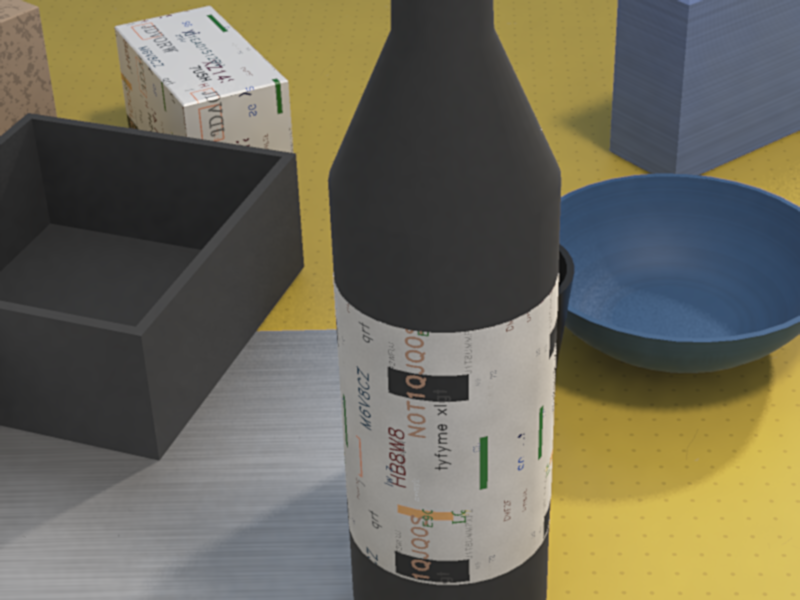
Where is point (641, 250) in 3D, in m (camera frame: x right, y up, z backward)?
(0.123, 0.025, -0.794)

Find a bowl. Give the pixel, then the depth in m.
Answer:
[682,270], 0.790 m

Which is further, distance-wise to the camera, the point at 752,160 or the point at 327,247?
the point at 752,160

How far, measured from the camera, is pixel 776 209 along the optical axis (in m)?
0.77

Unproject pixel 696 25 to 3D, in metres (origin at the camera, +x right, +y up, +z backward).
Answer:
(0.156, 0.145, -0.821)

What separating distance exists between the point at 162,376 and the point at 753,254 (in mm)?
305

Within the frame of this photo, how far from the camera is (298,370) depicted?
734mm

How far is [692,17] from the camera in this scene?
32.12 inches

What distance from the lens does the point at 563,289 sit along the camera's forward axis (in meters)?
0.63

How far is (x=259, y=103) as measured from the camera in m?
0.83

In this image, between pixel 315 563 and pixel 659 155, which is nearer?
pixel 315 563

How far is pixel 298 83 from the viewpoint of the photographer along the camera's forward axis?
99.5 cm

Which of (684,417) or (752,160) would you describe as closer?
(684,417)

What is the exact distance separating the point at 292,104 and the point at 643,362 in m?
0.36

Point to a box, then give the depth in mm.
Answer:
(202, 82), 837 mm

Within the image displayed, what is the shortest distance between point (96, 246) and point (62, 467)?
17.9 cm

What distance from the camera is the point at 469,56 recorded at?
0.47 m

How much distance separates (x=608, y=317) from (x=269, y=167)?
183 mm

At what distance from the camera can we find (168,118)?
850mm
